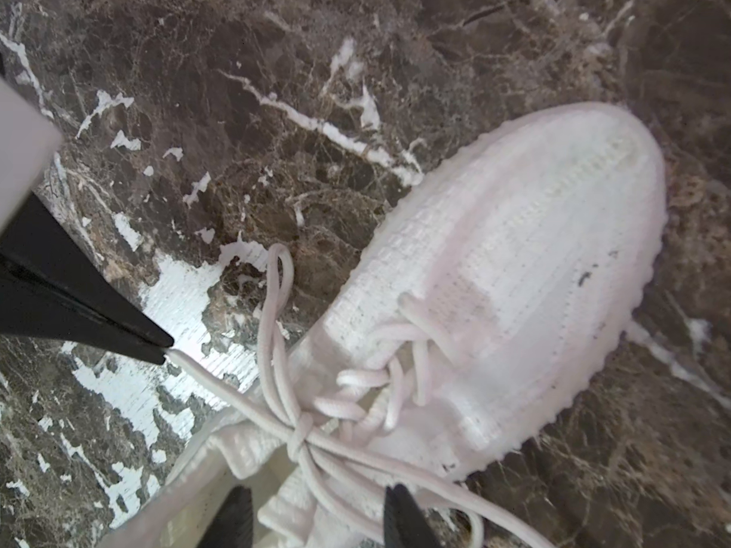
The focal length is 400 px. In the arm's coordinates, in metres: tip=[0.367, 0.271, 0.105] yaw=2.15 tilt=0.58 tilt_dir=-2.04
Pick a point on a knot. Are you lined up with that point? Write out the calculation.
Knot: at (304, 423)
Going straight down, the gripper lands at: (346, 456)
Error right in the image: about -0.014 m
Error up in the image: about 0.008 m
Image right, in the arm's axes = (cos(yaw), sin(yaw)) = (cos(2.15), sin(2.15)) = (-0.547, 0.837)
Image up, in the arm's axes = (-sin(yaw), cos(yaw)) = (-0.837, -0.547)
Move = error right * image right + error up * image up = -0.014 * (-0.547, 0.837) + 0.008 * (-0.837, -0.547) = (0.001, -0.016) m
Target = tip + move = (0.367, 0.271) + (0.001, -0.016) = (0.368, 0.255) m
Length of the move = sqrt(0.001^2 + (-0.016)^2) = 0.016 m
Lined up (within 0.02 m)? 0.016 < 0.02, so yes
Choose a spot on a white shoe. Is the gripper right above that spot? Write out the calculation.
White shoe: at (472, 324)
Going straight down, the gripper lands at: (346, 456)
Error right in the image: about 0.039 m
Error up in the image: about 0.037 m
Image right, in the arm's axes = (cos(yaw), sin(yaw)) = (cos(2.15), sin(2.15)) = (-0.547, 0.837)
Image up, in the arm's axes = (-sin(yaw), cos(yaw)) = (-0.837, -0.547)
Move = error right * image right + error up * image up = 0.039 * (-0.547, 0.837) + 0.037 * (-0.837, -0.547) = (-0.052, 0.012) m
Target = tip + move = (0.367, 0.271) + (-0.052, 0.012) = (0.315, 0.283) m
Length of the move = sqrt((-0.052)^2 + 0.012^2) = 0.053 m
Lined up (within 0.02 m)? 0.053 >= 0.02, so no
